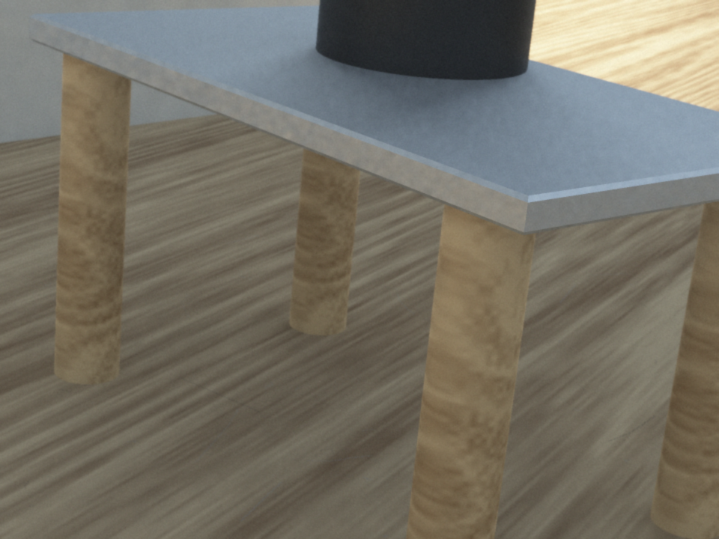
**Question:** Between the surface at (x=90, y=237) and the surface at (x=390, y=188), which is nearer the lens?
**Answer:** surface at (x=90, y=237)

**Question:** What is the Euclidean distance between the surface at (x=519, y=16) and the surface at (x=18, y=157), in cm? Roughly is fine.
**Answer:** 35

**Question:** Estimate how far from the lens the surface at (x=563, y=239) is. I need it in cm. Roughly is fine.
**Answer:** 63

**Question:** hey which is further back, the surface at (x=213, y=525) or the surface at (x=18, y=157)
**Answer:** surface at (x=18, y=157)

